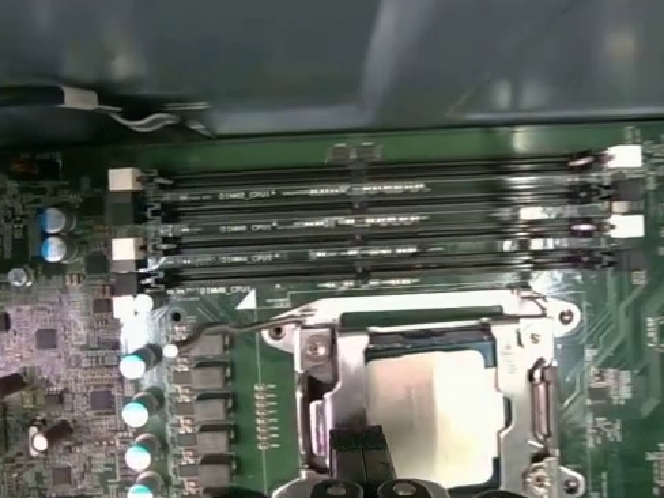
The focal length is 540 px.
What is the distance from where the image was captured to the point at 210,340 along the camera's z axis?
0.551 feet

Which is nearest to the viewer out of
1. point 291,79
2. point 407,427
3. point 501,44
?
point 501,44

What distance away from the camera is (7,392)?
0.167 meters

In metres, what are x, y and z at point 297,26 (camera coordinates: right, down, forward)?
(-0.006, -0.039, 0.095)

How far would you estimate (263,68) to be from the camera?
0.388 feet

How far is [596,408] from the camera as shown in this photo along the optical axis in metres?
0.179

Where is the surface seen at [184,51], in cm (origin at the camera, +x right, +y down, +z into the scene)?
(-2.9, -3.9, 10.5)

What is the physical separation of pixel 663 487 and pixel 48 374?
0.675ft

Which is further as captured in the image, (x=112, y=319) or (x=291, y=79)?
(x=112, y=319)

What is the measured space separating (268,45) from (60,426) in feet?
0.455

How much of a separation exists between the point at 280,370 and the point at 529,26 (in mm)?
124

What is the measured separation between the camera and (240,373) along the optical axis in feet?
0.575

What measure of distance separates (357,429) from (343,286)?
0.044 m

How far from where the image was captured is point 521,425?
171mm

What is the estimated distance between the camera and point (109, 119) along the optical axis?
0.483 ft

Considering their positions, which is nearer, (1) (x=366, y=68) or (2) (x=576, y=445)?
(1) (x=366, y=68)

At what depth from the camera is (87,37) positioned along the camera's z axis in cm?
9.6

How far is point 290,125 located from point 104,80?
0.062 metres

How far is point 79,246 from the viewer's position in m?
0.173

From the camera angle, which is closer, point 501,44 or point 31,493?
point 501,44

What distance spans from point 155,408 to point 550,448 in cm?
12.7

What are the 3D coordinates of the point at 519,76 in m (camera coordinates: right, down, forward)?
(0.044, -0.041, 0.127)

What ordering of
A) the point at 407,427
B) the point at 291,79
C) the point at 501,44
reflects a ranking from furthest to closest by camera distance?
the point at 407,427 > the point at 291,79 > the point at 501,44
